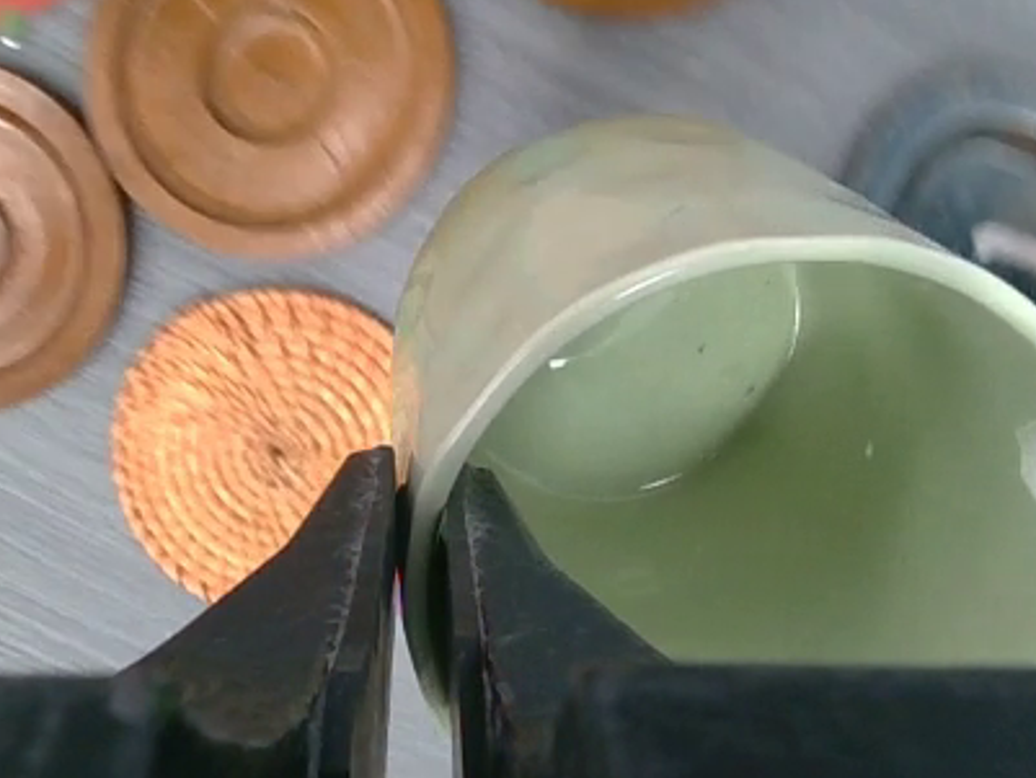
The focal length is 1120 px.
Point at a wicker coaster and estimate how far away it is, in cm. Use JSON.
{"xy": [254, 386], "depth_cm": 34.9}
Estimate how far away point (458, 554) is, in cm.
10.5
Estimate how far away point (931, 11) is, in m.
0.327
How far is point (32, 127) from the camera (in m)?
0.337
